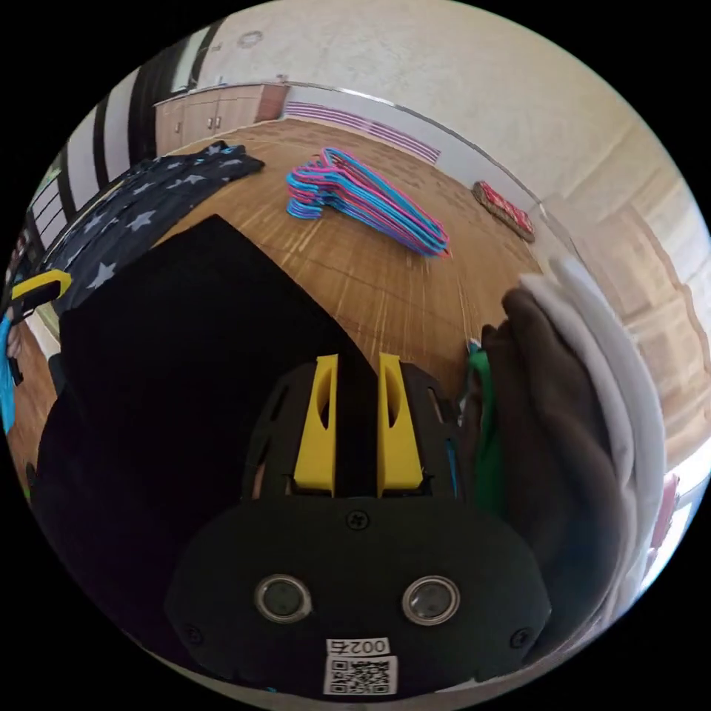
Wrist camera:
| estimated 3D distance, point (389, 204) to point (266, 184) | 35.0 cm |
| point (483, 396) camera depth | 20.7 cm |
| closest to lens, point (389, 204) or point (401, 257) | point (389, 204) |
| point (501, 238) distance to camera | 96.1 cm |
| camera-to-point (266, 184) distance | 40.9 cm |
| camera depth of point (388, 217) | 38.0 cm |
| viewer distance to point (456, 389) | 34.9 cm |
